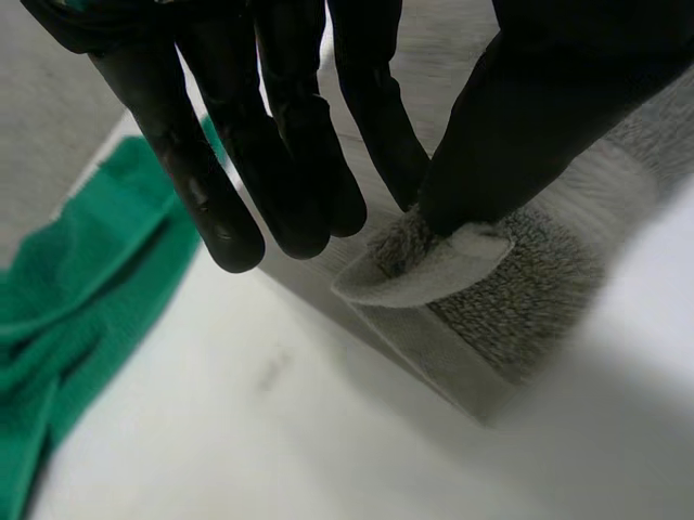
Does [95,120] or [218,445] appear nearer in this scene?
[218,445]

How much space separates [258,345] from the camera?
25.4 centimetres

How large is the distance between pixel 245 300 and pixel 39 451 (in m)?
0.21

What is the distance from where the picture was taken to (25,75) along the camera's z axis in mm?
560

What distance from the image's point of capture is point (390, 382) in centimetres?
20.6

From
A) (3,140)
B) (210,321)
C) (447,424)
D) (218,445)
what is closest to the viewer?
(447,424)

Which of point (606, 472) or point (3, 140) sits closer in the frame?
point (606, 472)

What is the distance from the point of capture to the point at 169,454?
0.842 ft

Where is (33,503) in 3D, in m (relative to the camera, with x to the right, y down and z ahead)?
(-0.230, 0.175, 0.309)

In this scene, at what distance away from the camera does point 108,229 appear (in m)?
0.36

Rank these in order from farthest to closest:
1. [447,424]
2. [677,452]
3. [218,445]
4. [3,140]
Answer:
1. [3,140]
2. [218,445]
3. [447,424]
4. [677,452]

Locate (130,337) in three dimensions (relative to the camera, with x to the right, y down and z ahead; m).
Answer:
(-0.164, 0.056, 0.319)

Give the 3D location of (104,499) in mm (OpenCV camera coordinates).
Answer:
(-157, 153, 272)

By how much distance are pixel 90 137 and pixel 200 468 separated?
1.902 feet

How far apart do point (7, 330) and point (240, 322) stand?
0.20 meters

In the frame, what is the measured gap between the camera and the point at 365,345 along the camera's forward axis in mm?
218

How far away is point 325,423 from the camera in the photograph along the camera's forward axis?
21.3cm

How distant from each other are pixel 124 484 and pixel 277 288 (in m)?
0.16

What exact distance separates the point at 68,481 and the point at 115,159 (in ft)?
0.88

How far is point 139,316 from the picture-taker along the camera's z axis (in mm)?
319

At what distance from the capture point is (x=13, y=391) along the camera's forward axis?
33.8 cm

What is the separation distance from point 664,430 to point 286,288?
0.19 meters
